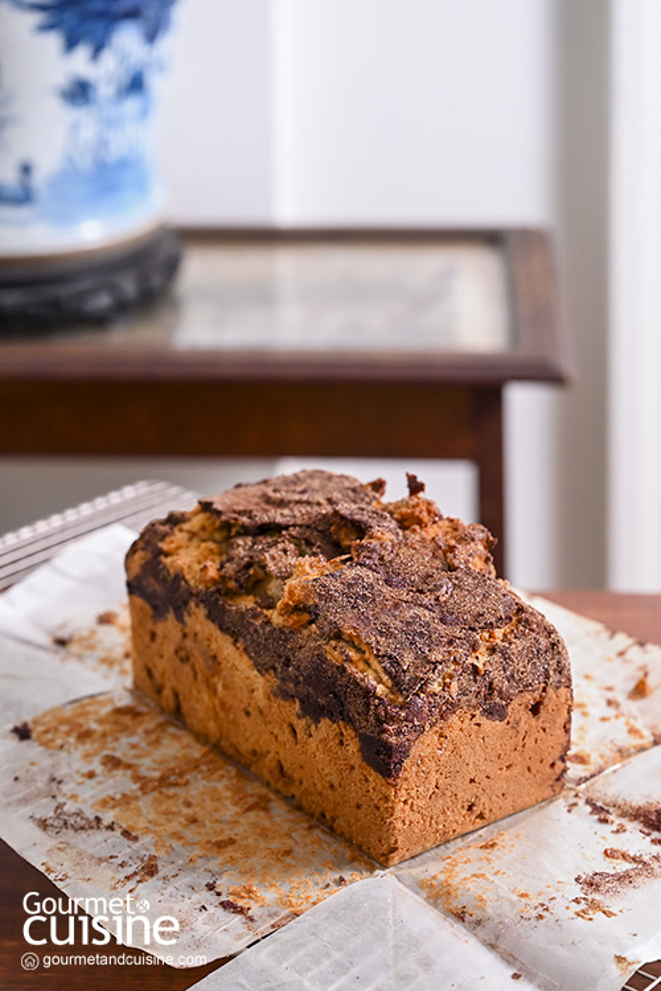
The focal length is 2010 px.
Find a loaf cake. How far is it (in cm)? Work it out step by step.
Position in the image: (353, 657)
Edges: (139, 538), (559, 776)
Size in pixels = sqrt((559 - 139)^2 + (776 - 538)^2) = 483 px
Physical size ≈ 20.8 cm
Depth = focal length * physical size / size in pixels = 2010 * 20.8 / 483 = 86.6 cm
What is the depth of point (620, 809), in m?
0.86
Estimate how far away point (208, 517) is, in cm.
95.9
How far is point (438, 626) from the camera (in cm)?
84.4
